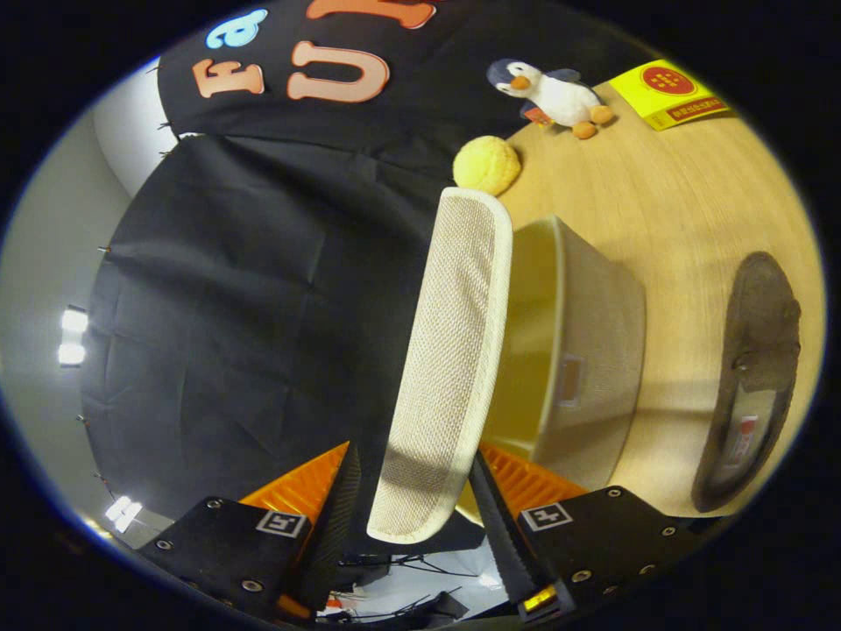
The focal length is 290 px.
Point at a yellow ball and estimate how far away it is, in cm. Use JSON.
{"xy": [485, 165], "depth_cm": 48.0}
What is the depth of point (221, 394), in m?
0.771
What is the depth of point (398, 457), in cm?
12.6
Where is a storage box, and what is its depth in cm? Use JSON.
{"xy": [583, 350], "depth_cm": 17.7}
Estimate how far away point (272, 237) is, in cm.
84.7
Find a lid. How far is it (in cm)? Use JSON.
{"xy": [450, 350], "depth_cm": 12.7}
